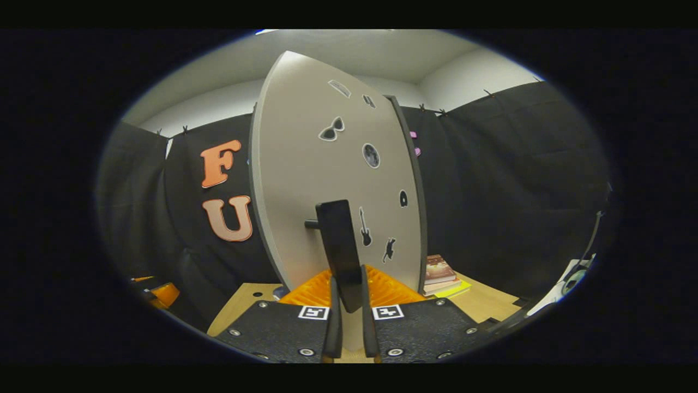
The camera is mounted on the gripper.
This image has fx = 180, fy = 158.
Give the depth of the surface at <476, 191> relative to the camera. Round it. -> Roughly 88 cm from the viewpoint.
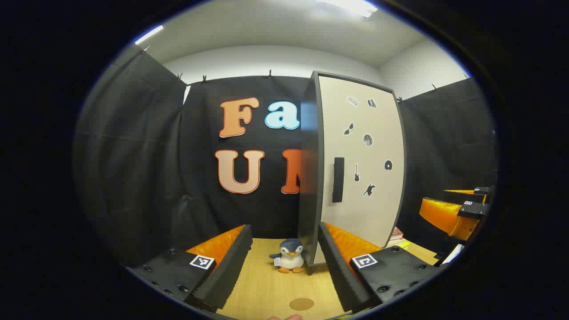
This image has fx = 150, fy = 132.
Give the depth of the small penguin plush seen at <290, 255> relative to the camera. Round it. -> Roughly 48 cm from the viewpoint.
